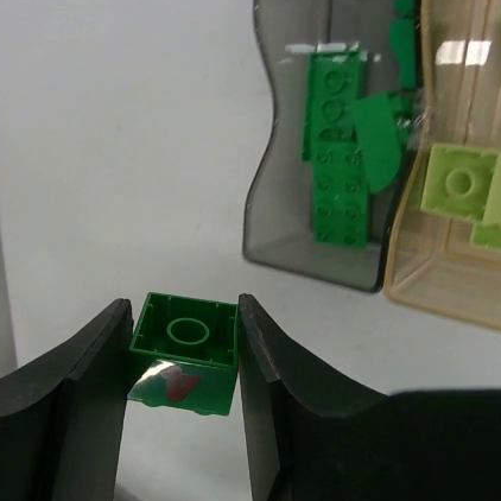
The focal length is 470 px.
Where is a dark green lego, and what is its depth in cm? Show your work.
Position in the image: (183, 355)
Endpoints: (176, 408), (192, 298)
Span in the image = sqrt((192 - 176)**2 + (408 - 298)**2) = 111 px
Real span ~ 3.4 cm
Depth = focal length * real span / span in the image = 470 * 3.4 / 111 = 14.4 cm
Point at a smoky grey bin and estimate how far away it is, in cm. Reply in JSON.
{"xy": [295, 230], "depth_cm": 29.9}
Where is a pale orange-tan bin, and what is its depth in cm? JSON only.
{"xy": [437, 278], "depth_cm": 23.9}
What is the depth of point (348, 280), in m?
0.229
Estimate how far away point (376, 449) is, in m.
0.039
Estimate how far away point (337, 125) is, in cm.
26.3
